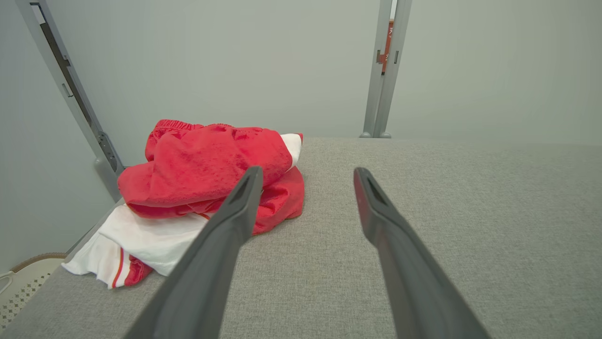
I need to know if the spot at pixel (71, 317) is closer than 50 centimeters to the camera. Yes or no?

yes

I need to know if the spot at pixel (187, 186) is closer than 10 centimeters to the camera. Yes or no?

no

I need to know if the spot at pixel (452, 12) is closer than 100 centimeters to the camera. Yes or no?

yes

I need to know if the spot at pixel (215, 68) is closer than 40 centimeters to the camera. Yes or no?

no

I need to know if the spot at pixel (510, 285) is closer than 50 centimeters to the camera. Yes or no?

yes

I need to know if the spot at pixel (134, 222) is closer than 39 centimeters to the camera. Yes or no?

yes

